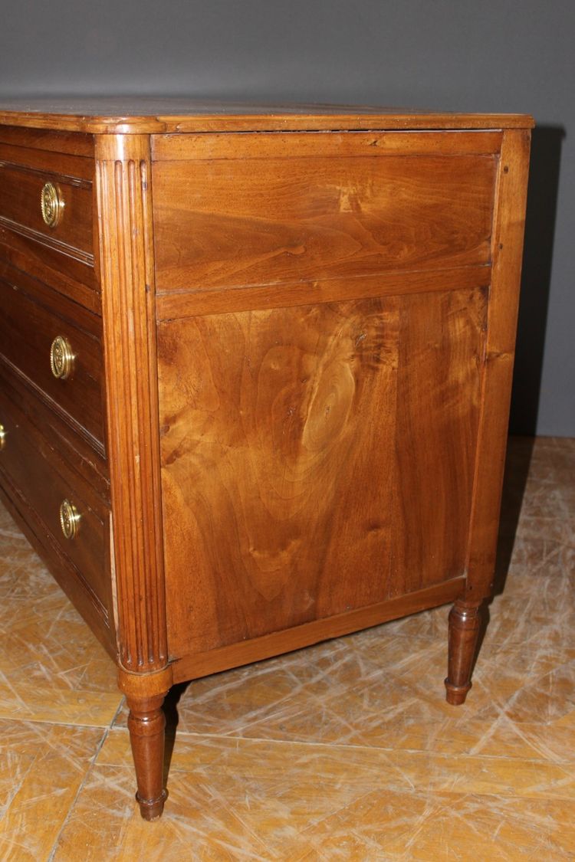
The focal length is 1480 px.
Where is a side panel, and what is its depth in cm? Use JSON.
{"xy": [316, 460], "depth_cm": 194.3}
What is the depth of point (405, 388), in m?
1.977
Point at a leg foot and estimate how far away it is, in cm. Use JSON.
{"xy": [148, 752], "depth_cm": 193.8}
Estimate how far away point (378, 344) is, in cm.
193.8
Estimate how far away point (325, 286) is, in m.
1.872
